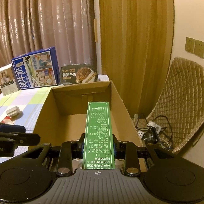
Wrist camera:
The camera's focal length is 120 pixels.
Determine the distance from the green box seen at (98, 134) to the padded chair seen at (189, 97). ~60.6 cm
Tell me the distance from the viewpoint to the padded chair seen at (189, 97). ~49.4 cm
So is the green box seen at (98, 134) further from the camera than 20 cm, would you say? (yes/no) no
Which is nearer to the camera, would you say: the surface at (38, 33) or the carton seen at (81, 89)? the carton seen at (81, 89)
